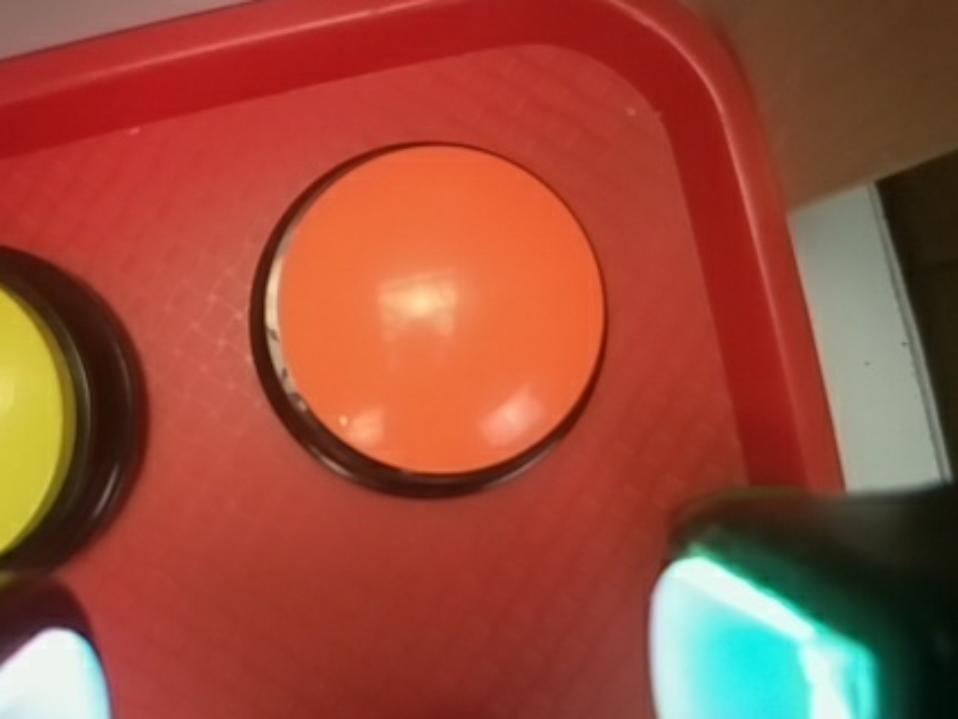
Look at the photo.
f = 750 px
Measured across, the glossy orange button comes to 0.073 meters.
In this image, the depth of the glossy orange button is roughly 0.156 meters.
